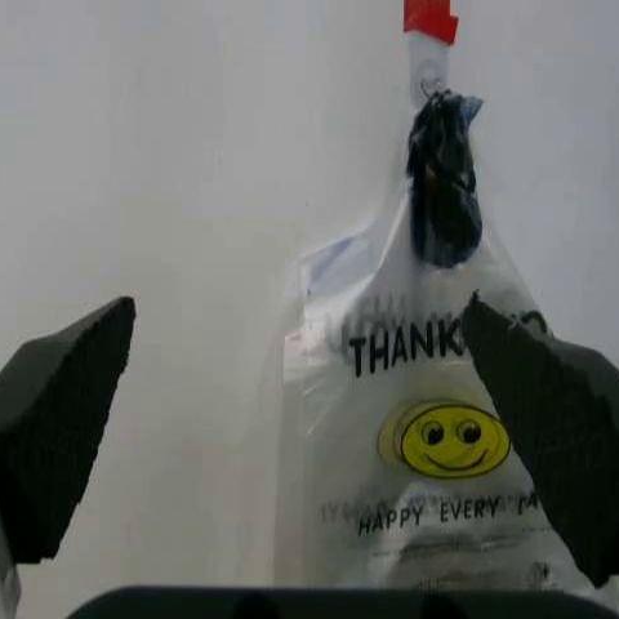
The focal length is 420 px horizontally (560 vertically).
Input: What would you say the width of the dark knot is? Roughly is fine. Tell me briefly.
Output: About 6 cm, judging by the image.
Input: How far into the scene is the dark knot, counting from the camera? Roughly is fine. Tell me briefly.
Output: It's roughly 40 cm from the lens.
